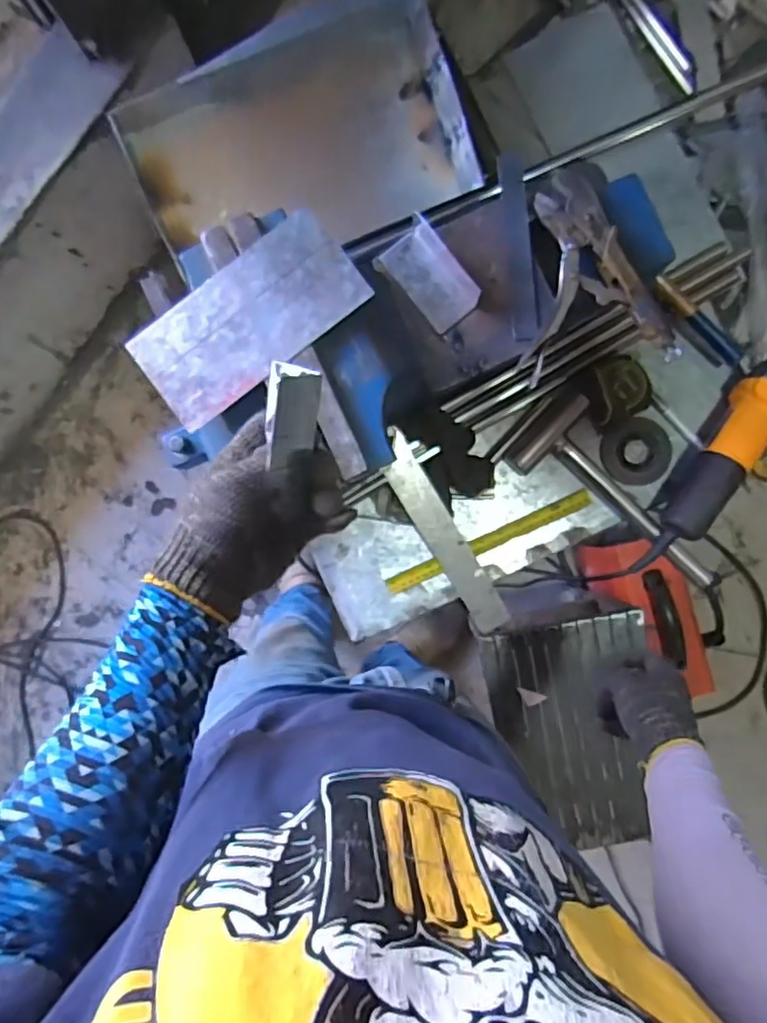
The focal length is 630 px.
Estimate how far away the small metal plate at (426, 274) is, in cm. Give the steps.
Opposite edges: (397, 240), (468, 315)
Actual span across the line of sight ≈ 10.3 cm
Apparent span = √((468 - 397)² + (315 - 240)²) = 103 px
Depth = focal length × actual span / apparent span = 630 × 10.3 / 103 = 63.0 cm
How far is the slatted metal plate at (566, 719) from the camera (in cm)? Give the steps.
Opposite edges: (581, 619), (580, 849)
Actual span across the line of sight ≈ 35.6 cm
Apparent span = √((581 - 580)² + (849 - 619)²) = 230 px
Depth = focal length × actual span / apparent span = 630 × 35.6 / 230 = 97.5 cm
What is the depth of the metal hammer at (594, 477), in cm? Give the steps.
Opposite edges: (559, 390), (705, 591)
Actual span across the line of sight ≈ 31.7 cm
Apparent span = √((705 - 559)² + (591 - 390)²) = 248 px
Depth = focal length × actual span / apparent span = 630 × 31.7 / 248 = 80.5 cm
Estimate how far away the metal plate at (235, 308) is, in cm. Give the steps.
Opposite edges: (156, 391), (341, 248)
Actual span across the line of sight ≈ 20.9 cm
Apparent span = √((341 - 156)² + (391 - 248)²) = 234 px
Depth = focal length × actual span / apparent span = 630 × 20.9 / 234 = 56.3 cm
